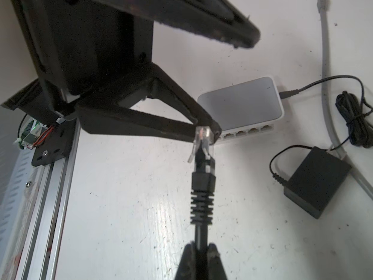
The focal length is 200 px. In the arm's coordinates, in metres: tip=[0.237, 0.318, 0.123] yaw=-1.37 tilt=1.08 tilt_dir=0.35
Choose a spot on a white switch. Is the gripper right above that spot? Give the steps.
White switch: pixel (240, 104)
Spot straight below the gripper: (232, 268)
Error right in the image: about 0.029 m
Error up in the image: about 0.159 m
Image right, in the arm's axes = (cos(yaw), sin(yaw)) = (cos(-1.37), sin(-1.37)) = (0.199, -0.980)
Image up, in the arm's axes = (-sin(yaw), cos(yaw)) = (0.980, 0.199)
Move = error right * image right + error up * image up = 0.029 * (0.199, -0.980) + 0.159 * (0.980, 0.199) = (0.162, 0.003) m
Goal = tip + move = (0.237, 0.318) + (0.162, 0.003) = (0.399, 0.321) m
Distance to move = sqrt(0.162^2 + 0.003^2) = 0.162 m
Lined up (within 0.02 m)? 0.162 >= 0.02, so no
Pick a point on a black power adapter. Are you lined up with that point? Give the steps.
Black power adapter: pixel (315, 179)
Spot straight below the gripper: (232, 268)
Error right in the image: about 0.083 m
Error up in the image: about 0.059 m
Image right, in the arm's axes = (cos(yaw), sin(yaw)) = (cos(-1.37), sin(-1.37)) = (0.199, -0.980)
Image up, in the arm's axes = (-sin(yaw), cos(yaw)) = (0.980, 0.199)
Move = error right * image right + error up * image up = 0.083 * (0.199, -0.980) + 0.059 * (0.980, 0.199) = (0.074, -0.070) m
Goal = tip + move = (0.237, 0.318) + (0.074, -0.070) = (0.311, 0.248) m
Distance to move = sqrt(0.074^2 + (-0.070)^2) = 0.102 m
Lined up (within 0.02 m)? 0.102 >= 0.02, so no
